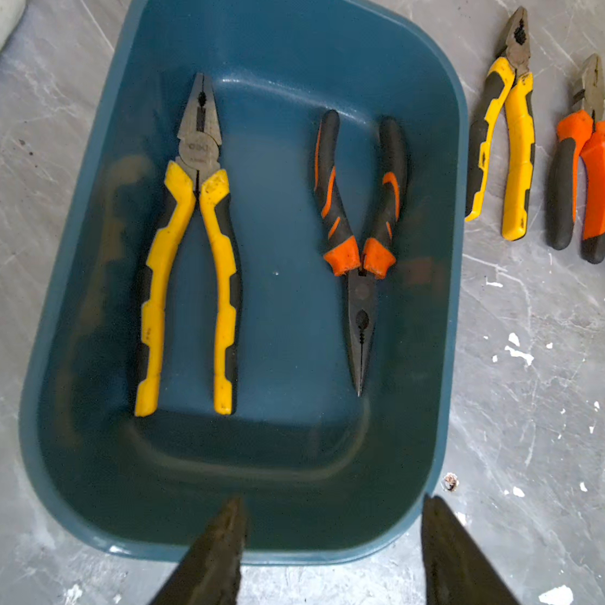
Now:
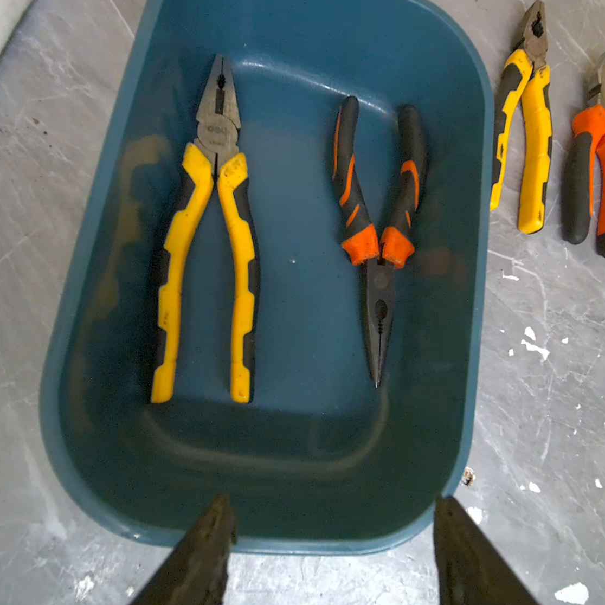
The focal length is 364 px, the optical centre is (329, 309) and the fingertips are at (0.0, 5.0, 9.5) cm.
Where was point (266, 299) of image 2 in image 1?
[248, 312]
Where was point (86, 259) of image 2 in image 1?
[64, 280]
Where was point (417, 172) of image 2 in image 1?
[397, 183]
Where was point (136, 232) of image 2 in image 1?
[119, 250]
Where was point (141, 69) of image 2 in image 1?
[118, 90]
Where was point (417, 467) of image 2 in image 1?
[396, 476]
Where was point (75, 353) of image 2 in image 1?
[58, 370]
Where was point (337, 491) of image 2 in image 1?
[317, 500]
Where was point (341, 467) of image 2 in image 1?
[323, 476]
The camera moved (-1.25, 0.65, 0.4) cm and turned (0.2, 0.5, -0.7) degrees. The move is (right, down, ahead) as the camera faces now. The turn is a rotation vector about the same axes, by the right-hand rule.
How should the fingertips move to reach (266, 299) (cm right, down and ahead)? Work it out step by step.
Same point in image 1: (248, 312)
Lens distortion: small
With the camera's turn undone = (248, 312) rotated by (-0.2, -0.5, 0.7) degrees = (245, 312)
Shift in x = 245 − 266 = -21 px
Pixels from centre = 245 − 329 = -84 px
Depth = (focal length × move right − pixels from centre × move ahead) ÷ shift = (364 × (-1.25) − (-84) × 0.4) ÷ (-21) = (-455 − (-33.6)) ÷ (-21) = -421.4 ÷ (-21) = 20.1 cm
Right of the camera = (x − centre x) × depth ÷ focal length = (266 − 329) × 20.1 ÷ 364 = -3.5 cm
Down from the camera = (y − centre y) × depth ÷ focal length = (299 − 309) × 20.1 ÷ 364 = -0.6 cm
From the fingertips = (right, down, depth) − fingertips = (-3.5, -0.6, 20.1) − (0.0, 5.0, 9.5) = (-3.5, -5.6, 10.6) cm
If I closed now, would that point be between the fingertips? no
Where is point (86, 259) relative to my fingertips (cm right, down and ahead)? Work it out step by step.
Same point in image 1: (64, 280)
Lens distortion: small
With the camera's turn undone = (64, 280) rotated by (-0.2, -0.5, 0.7) degrees = (60, 278)
Shift in x = 60 − 86 = -26 px
Pixels from centre = 60 − 329 = -269 px
Depth = (focal length × move right − pixels from centre × move ahead) ÷ shift = (364 × (-1.25) − (-269) × 0.4) ÷ (-26) = (-455 − (-107.6)) ÷ (-26) = -347.4 ÷ (-26) = 13.4 cm
Right of the camera = (x − centre x) × depth ÷ focal length = (86 − 329) × 13.4 ÷ 364 = -8.9 cm
Down from the camera = (y − centre y) × depth ÷ focal length = (259 − 309) × 13.4 ÷ 364 = -1.8 cm
From the fingertips = (right, down, depth) − fingertips = (-8.9, -1.8, 13.4) − (0.0, 5.0, 9.5) = (-8.9, -6.8, 3.9) cm
If I closed now, would that point be between the fingertips? no
